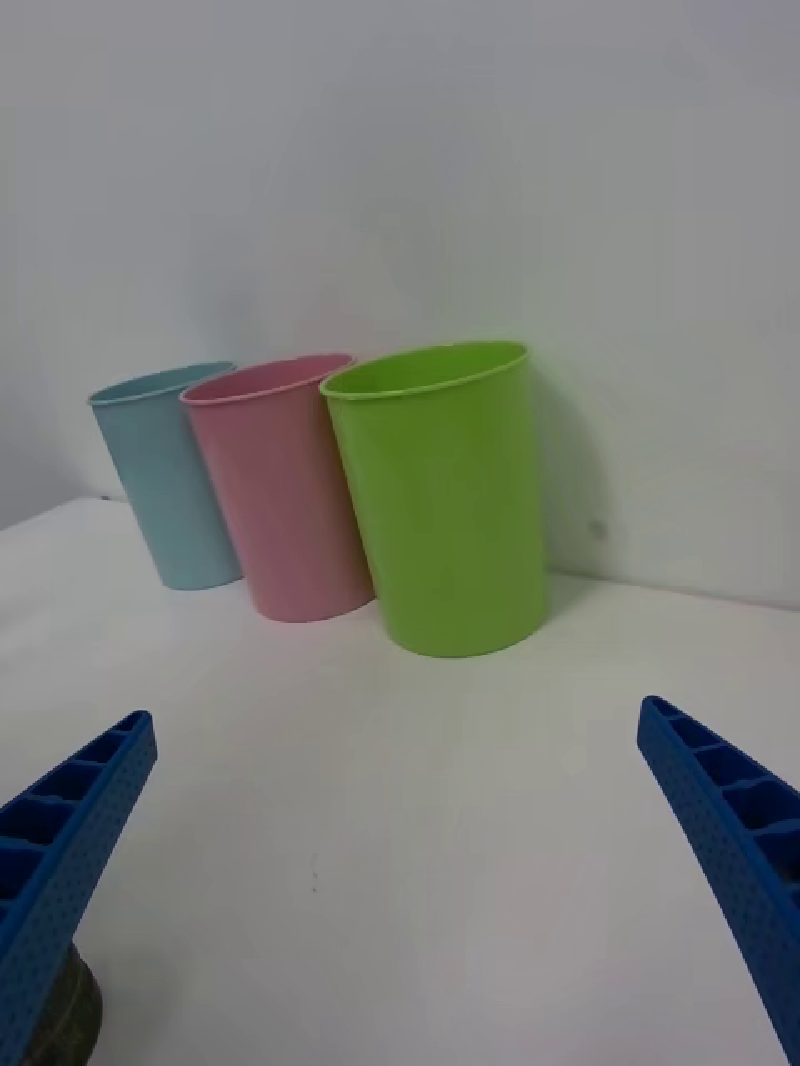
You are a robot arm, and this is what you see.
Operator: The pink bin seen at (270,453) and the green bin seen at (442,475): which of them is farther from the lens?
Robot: The pink bin.
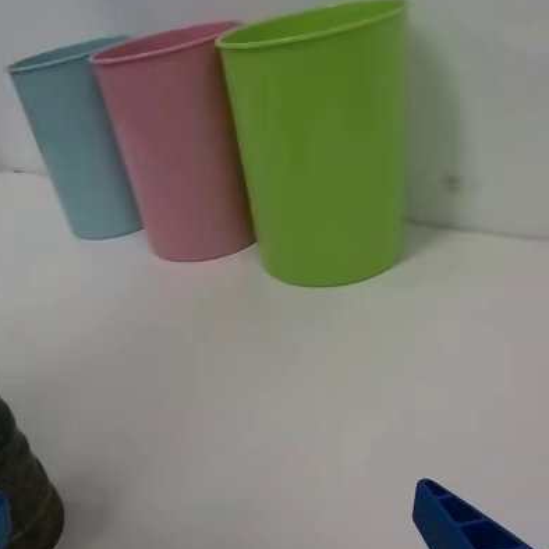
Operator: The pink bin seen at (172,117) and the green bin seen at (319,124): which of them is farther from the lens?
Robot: The pink bin.
